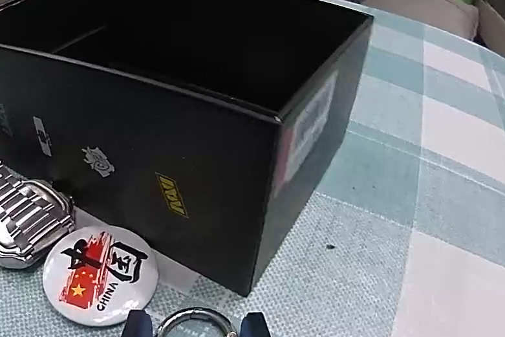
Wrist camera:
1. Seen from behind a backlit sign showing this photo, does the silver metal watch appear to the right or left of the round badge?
right
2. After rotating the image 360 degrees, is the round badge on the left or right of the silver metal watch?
right
